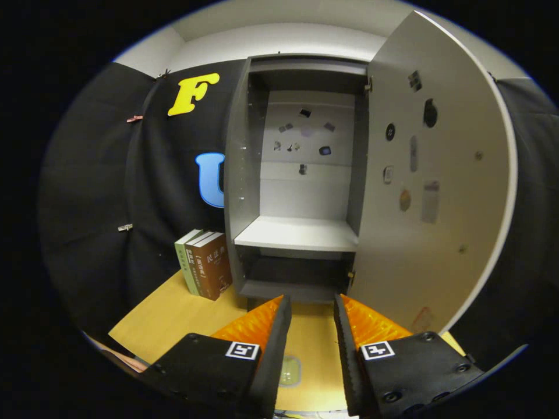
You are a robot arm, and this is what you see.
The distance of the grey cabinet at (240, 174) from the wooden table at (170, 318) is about 24 in.
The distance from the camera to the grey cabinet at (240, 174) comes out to 21 in.
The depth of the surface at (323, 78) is 18 in.
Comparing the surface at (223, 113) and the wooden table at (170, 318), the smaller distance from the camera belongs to the wooden table at (170, 318).
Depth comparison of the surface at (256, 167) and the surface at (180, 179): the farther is the surface at (180, 179).
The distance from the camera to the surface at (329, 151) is 27 in.
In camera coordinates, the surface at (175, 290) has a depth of 26 in.
